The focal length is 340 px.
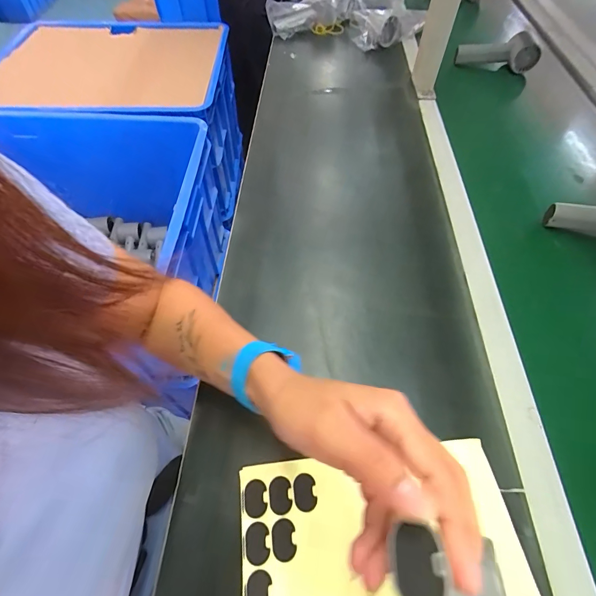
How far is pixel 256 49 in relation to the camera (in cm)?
106.6

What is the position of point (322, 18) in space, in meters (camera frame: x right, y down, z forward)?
(0.063, -0.705, 0.853)

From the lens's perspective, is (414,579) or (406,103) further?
(406,103)

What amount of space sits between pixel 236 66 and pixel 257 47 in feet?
0.366

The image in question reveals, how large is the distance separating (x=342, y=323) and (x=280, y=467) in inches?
6.68

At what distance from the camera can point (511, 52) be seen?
700 mm

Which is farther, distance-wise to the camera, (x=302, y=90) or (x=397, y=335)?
(x=302, y=90)

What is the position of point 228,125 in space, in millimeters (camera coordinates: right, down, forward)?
(-207, -515, 1012)

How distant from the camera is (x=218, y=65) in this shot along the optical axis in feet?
2.680

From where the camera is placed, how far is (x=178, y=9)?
4.382ft

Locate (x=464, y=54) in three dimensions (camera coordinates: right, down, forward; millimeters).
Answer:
(358, -524, 727)

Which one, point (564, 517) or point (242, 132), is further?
point (242, 132)

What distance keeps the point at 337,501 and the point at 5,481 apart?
239mm

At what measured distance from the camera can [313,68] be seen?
2.582 feet

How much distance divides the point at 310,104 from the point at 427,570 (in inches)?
30.23

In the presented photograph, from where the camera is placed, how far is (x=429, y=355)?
36.7cm

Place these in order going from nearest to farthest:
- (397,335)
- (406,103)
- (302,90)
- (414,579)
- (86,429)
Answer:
(414,579), (86,429), (397,335), (406,103), (302,90)

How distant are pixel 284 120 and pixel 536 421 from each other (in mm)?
689

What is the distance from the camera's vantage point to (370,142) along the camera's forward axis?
0.604 metres

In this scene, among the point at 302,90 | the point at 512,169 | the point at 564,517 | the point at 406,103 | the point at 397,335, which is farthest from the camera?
the point at 512,169

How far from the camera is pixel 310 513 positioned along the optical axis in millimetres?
292

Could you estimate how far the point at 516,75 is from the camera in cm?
74.3

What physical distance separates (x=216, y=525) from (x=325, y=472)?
10.5cm
